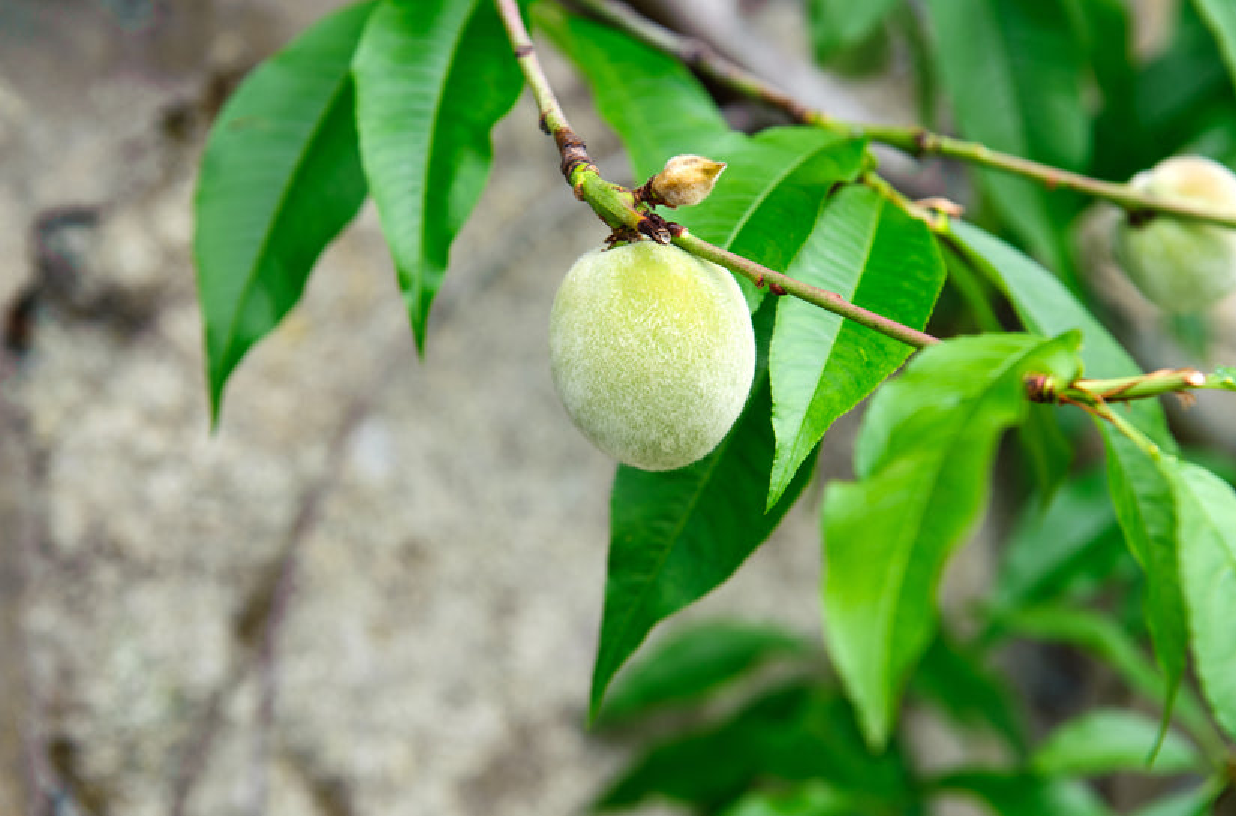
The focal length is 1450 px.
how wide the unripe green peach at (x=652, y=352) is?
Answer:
Approximately 3.6 cm.
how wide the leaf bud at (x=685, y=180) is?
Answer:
Approximately 0.8 cm.
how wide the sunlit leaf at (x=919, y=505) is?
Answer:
Approximately 2.6 cm.
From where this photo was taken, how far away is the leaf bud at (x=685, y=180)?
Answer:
Approximately 24.3 cm.
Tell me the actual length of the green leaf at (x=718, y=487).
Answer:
Approximately 12.9 cm.
